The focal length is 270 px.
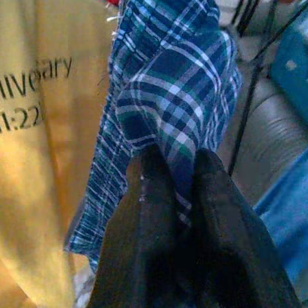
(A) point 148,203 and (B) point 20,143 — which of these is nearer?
(A) point 148,203

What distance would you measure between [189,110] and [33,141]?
242 mm

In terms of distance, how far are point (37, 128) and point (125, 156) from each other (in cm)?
18.3

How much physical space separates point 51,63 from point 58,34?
0.094 ft

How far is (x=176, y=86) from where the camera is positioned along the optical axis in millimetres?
82

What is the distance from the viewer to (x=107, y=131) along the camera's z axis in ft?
0.439

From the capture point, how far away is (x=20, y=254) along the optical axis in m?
0.349

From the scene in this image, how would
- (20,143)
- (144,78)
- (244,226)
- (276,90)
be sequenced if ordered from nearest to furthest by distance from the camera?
1. (244,226)
2. (144,78)
3. (20,143)
4. (276,90)

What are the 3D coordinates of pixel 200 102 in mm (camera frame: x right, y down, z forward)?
(14, -16, 83)

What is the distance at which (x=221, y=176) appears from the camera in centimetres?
7.0

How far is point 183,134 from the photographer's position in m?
0.076

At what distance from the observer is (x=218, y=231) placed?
0.197 feet

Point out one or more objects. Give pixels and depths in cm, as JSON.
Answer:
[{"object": "plaid shirt", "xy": [167, 91], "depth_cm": 8.1}]

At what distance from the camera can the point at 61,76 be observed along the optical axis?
28.5 centimetres

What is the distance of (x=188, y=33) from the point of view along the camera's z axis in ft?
0.329

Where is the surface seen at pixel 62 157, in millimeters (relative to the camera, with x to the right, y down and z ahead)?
(-114, 4, 336)

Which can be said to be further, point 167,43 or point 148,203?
point 167,43

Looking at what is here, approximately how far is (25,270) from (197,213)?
1.256 feet
